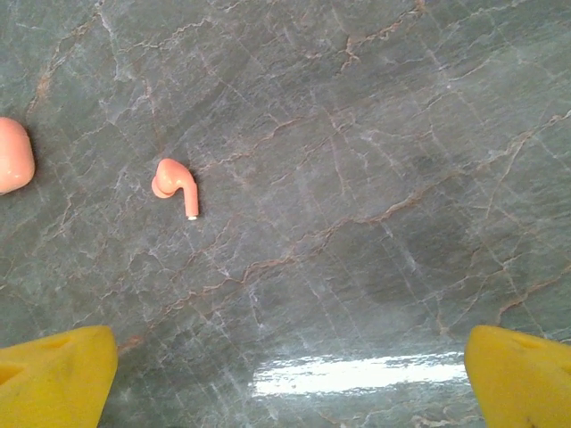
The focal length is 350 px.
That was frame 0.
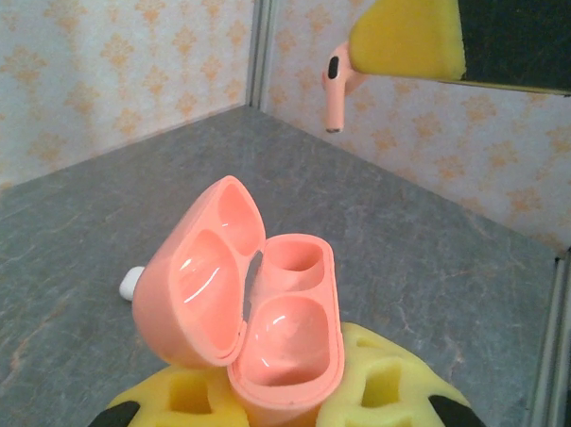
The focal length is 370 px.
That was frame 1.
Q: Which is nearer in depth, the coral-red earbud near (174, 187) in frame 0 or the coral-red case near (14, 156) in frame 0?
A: The coral-red earbud is the nearer one.
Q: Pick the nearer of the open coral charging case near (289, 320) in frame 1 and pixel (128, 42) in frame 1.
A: Looks like the open coral charging case near (289, 320) in frame 1.
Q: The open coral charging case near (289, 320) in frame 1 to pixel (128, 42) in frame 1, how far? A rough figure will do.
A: About 659 millimeters, straight-line.
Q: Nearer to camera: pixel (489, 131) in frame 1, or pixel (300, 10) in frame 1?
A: Pixel (489, 131) in frame 1.
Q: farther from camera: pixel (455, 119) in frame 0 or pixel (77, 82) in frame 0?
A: Pixel (77, 82) in frame 0 is further.
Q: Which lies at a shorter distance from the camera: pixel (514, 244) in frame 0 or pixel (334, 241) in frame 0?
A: Pixel (514, 244) in frame 0, it seems.
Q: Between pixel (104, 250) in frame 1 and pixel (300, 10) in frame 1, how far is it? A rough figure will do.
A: The distance is about 612 millimeters.
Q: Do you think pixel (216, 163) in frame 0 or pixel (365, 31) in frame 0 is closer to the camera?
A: I'd say pixel (365, 31) in frame 0.
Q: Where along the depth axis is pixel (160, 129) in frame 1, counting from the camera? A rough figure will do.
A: Pixel (160, 129) in frame 1 sits about 741 millimeters away.
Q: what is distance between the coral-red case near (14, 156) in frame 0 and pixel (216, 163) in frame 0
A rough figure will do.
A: I get 135 millimeters.
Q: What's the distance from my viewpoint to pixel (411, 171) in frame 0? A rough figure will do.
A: Looks like 140 millimeters.
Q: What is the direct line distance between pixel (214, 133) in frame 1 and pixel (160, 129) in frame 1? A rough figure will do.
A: approx 107 millimeters
